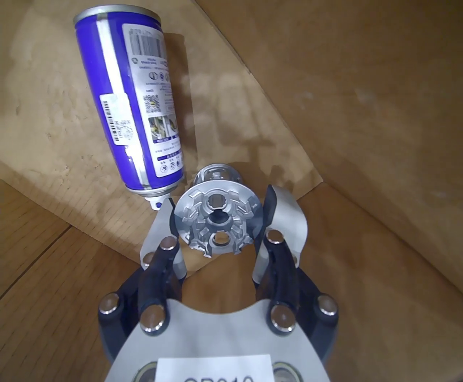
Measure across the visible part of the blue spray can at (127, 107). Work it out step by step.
Physical size ≈ 4.3 cm
Edge pixels: (98, 115), (173, 97)
Size in pixels = sqrt((173 - 98)^2 + (115 - 97)^2) = 77 px
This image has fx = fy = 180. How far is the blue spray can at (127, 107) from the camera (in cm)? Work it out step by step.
Distance = focal length * physical size / size in pixels = 180 * 4.3 / 77 = 10.1 cm
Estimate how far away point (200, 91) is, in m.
0.127
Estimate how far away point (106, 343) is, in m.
0.059
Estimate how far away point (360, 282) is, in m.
0.093
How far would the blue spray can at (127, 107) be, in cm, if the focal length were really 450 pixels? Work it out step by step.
Distance = focal length * physical size / size in pixels = 450 * 4.3 / 77 = 25.1 cm
